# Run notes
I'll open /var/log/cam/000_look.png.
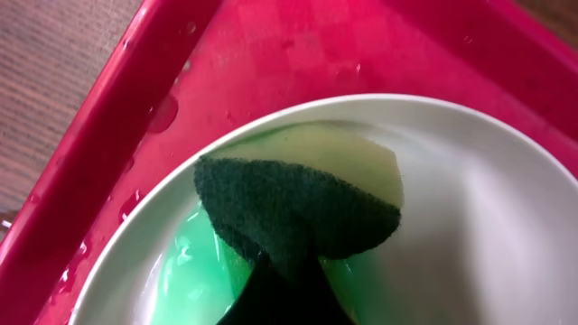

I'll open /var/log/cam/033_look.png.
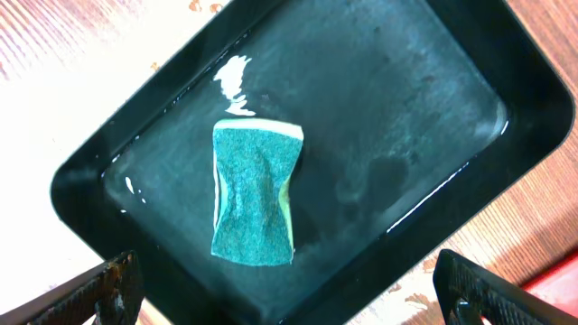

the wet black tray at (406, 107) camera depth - 20.6 cm.
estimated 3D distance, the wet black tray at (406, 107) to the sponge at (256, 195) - 12.2 cm.
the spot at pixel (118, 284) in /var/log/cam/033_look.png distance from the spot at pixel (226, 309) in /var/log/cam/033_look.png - 15.8 cm.
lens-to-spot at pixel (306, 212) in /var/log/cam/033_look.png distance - 21.3 cm.
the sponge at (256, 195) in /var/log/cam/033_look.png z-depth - 17.6 cm.
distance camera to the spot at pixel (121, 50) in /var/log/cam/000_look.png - 8.1 cm.
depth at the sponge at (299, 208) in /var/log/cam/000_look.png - 8.4 cm.
